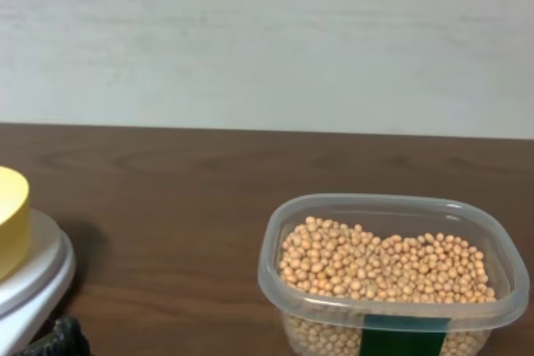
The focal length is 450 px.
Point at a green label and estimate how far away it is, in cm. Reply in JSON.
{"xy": [399, 352], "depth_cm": 27.1}
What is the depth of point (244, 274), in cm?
37.3
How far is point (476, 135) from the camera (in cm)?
62.1
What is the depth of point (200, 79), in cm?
59.0
